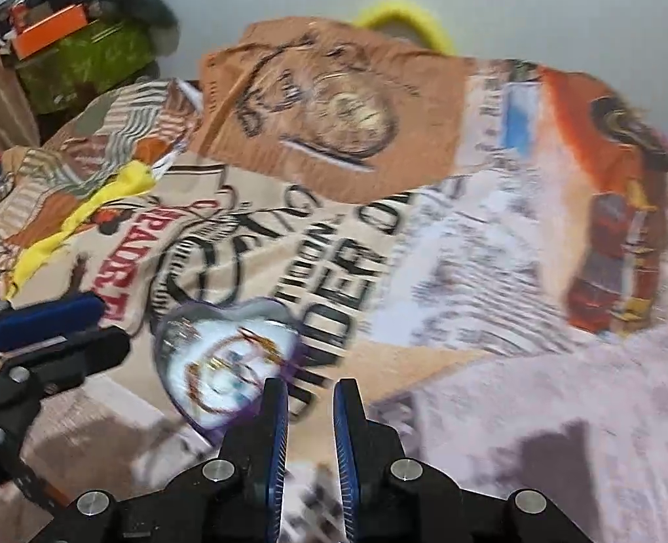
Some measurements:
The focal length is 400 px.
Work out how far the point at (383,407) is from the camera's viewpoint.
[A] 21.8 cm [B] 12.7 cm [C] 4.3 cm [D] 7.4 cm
A
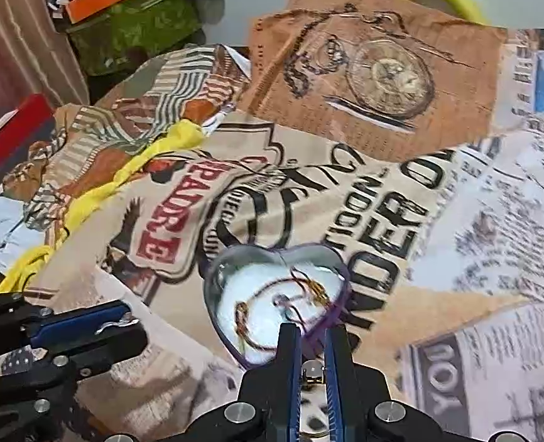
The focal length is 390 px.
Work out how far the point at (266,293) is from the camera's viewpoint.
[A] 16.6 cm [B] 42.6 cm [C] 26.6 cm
C
